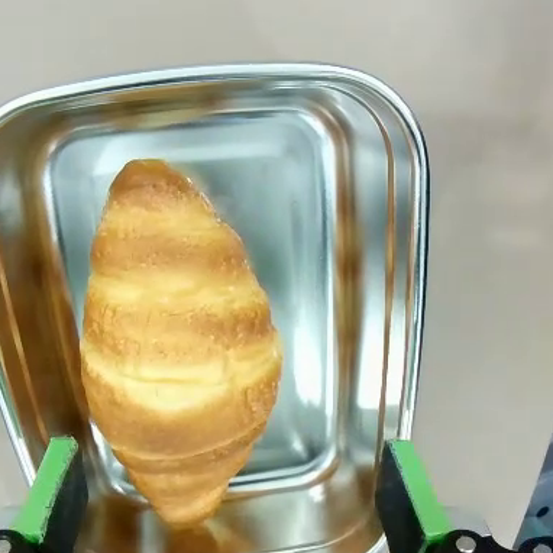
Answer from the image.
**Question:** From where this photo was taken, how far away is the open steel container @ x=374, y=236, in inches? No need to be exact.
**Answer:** About 6 in from the camera.

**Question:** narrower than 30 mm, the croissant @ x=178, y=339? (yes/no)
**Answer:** No.

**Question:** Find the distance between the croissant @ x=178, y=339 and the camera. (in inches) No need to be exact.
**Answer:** 6 in from the camera.

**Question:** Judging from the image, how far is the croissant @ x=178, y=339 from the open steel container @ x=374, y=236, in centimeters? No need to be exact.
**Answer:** Estimated: 7 cm.

